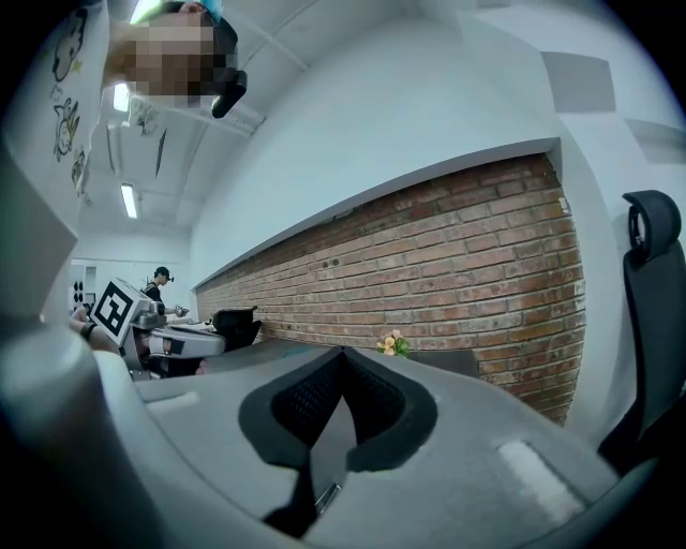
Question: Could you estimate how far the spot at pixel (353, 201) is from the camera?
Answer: 66.4 cm

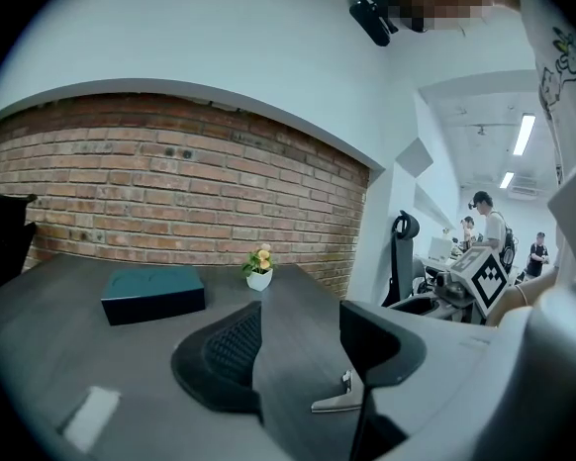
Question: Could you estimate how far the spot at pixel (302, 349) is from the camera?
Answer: 26.5 cm

